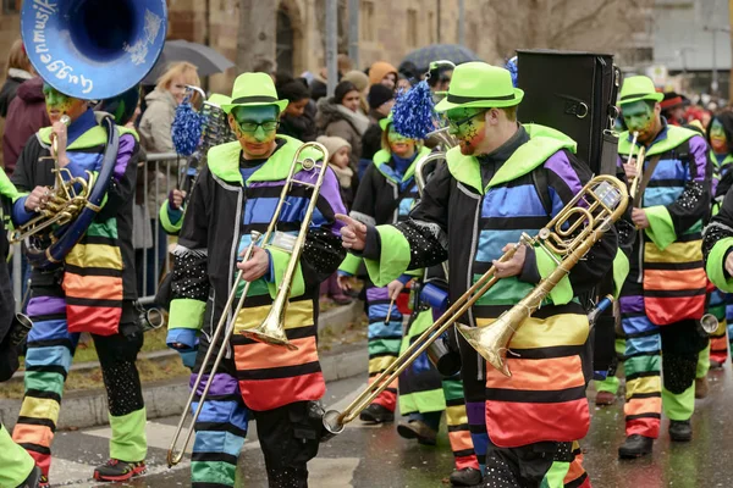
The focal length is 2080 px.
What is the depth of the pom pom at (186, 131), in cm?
1152.1
